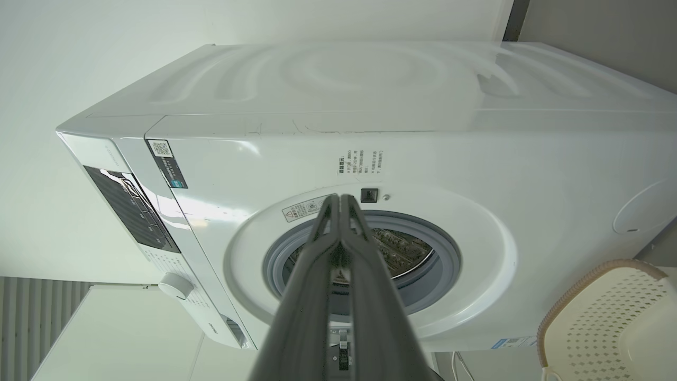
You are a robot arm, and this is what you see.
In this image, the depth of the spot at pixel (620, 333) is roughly 16.9 inches.
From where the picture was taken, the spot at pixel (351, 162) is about 11.2 inches away.
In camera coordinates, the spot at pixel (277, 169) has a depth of 11.4 inches.
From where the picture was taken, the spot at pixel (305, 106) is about 12.5 inches away.
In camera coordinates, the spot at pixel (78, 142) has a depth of 11.2 inches.
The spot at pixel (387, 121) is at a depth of 11.0 inches.
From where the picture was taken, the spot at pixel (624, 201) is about 12.6 inches away.
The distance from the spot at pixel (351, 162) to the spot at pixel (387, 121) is 2.3 inches.
